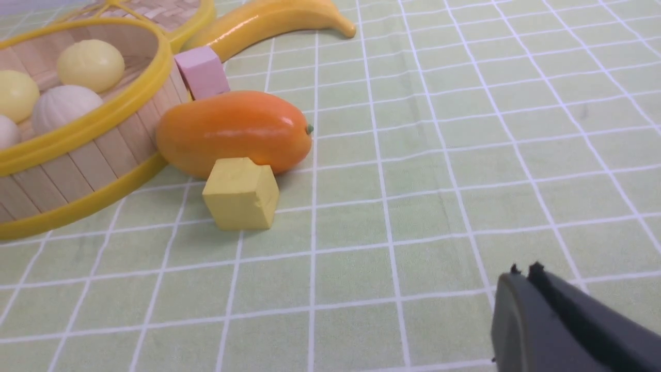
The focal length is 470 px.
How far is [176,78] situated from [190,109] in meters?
0.070

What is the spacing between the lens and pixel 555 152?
305mm

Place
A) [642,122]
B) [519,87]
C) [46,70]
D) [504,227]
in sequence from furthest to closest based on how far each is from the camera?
[46,70], [519,87], [642,122], [504,227]

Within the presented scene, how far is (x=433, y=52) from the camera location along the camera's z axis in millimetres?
422

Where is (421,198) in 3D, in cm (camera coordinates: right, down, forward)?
(5.2, 0.3, 29.9)

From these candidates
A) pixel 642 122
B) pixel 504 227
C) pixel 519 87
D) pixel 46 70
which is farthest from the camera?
pixel 46 70

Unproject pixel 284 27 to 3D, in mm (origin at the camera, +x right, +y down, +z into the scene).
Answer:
(-61, -180, 507)

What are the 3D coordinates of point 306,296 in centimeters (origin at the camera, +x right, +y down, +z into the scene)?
(-1.9, 5.8, 26.5)

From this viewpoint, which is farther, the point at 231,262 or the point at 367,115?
the point at 367,115

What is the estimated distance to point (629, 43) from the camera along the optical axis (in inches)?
15.23

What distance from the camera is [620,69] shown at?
1.185ft

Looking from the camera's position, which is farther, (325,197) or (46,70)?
(46,70)

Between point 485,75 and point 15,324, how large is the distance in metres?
0.377

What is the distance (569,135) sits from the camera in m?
0.314

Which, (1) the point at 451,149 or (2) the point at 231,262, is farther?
(1) the point at 451,149

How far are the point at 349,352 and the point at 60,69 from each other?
36.7 cm

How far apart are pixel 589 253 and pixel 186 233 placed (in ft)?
0.813

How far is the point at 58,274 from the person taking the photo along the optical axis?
1.031ft

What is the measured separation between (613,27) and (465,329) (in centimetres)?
32.5

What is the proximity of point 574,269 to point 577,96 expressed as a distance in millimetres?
154

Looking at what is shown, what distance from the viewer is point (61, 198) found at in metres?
0.329

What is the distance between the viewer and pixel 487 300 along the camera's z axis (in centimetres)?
24.4

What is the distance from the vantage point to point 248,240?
0.304 metres
